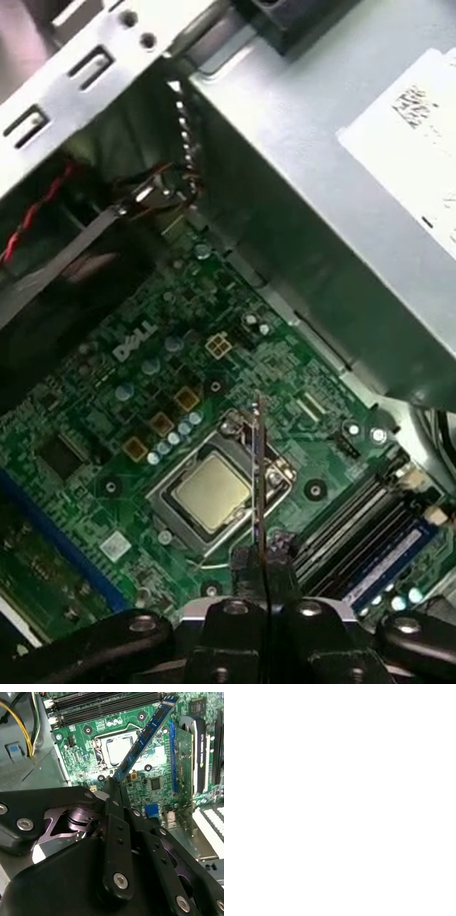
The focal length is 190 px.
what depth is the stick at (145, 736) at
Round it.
Approx. 17 cm
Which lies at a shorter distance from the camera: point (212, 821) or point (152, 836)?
Point (152, 836)
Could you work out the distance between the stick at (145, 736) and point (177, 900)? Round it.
Approx. 14 cm
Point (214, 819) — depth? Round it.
Approx. 29 cm
